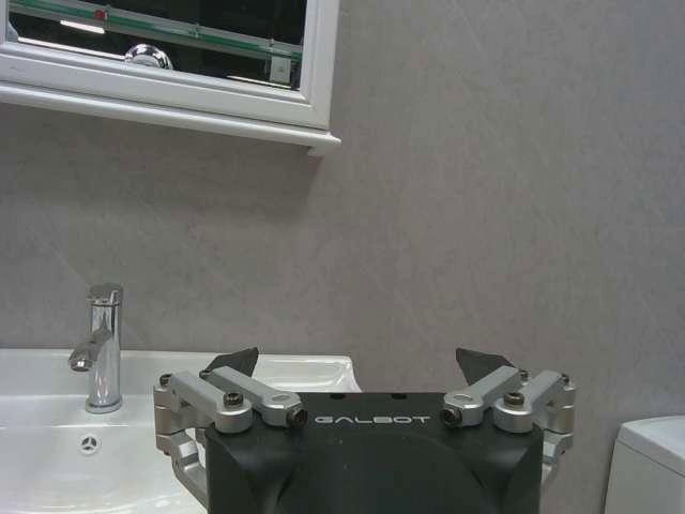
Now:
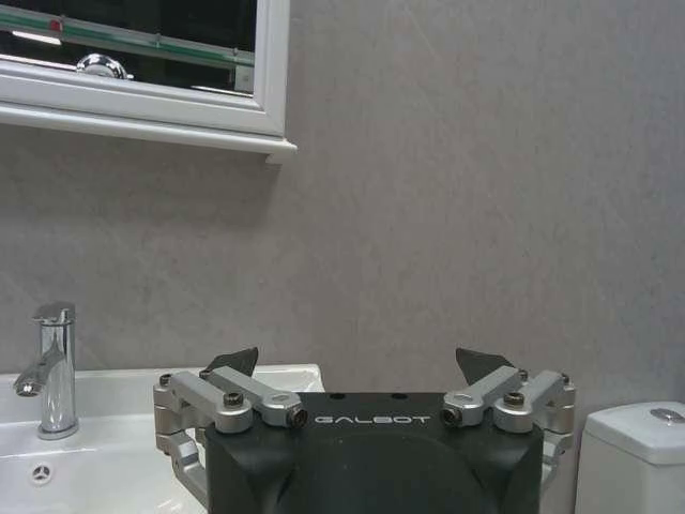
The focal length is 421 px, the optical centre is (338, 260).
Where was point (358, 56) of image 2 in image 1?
[403, 50]
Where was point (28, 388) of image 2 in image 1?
[81, 363]
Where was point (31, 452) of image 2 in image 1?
[80, 424]
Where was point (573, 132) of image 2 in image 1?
[621, 132]
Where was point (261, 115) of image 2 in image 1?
[306, 107]
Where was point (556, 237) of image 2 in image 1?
[597, 240]
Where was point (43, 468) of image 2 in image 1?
[90, 439]
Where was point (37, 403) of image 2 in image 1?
[88, 378]
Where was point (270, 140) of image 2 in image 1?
[313, 133]
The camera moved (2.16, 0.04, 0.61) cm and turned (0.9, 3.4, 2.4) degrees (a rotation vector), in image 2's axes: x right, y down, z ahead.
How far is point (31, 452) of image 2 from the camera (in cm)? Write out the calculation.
Same point in image 1: (80, 424)
Lens distortion: small
With the camera's turn undone = (80, 424) rotated by (-0.9, -3.4, -2.4) degrees = (50, 450)
Shift in x = 50 - 31 = 19 px
Pixels from centre = 50 - 338 = -288 px
Depth = (focal length * move right - pixels from centre * move ahead) / shift = (421 * 2.16 - (-288) * 0.61) / 19 = (909.36 - (-175.68)) / 19 = 1085.04 / 19 = 57.1 cm
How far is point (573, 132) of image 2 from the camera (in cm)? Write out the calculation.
Same point in image 1: (621, 132)
Lens distortion: small
With the camera's turn undone = (621, 132) rotated by (-0.9, -3.4, -2.4) degrees = (580, 133)
Shift in x = 580 - 573 = 7 px, too small to triangulate
Depth ~ 95.0 cm
